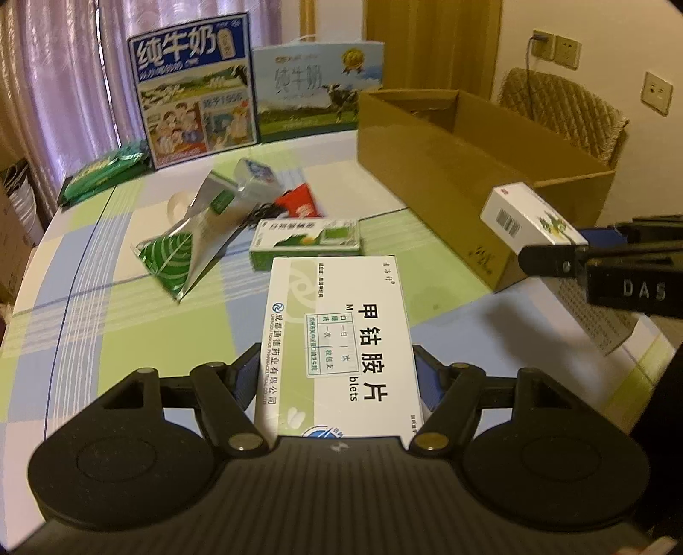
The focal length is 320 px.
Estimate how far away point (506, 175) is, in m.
0.245
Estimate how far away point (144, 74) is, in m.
0.402
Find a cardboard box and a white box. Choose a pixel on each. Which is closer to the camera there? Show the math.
Cardboard box: at (439, 149), depth ~ 31.6 cm
White box: at (337, 361), depth ~ 13.4 cm
Comparison: 13.4 < 31.6
Answer: white box
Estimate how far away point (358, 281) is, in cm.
16.3
